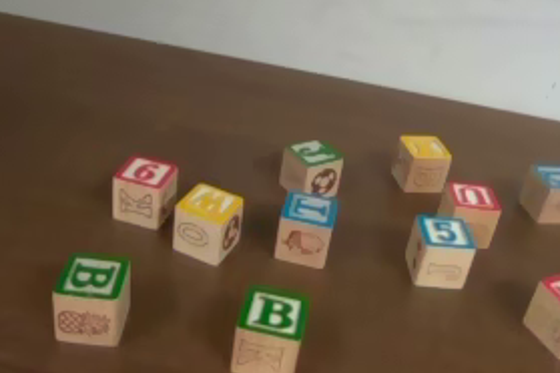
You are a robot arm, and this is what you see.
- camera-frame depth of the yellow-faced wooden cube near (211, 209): 0.365 m
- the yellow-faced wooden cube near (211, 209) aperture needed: 0.039 m
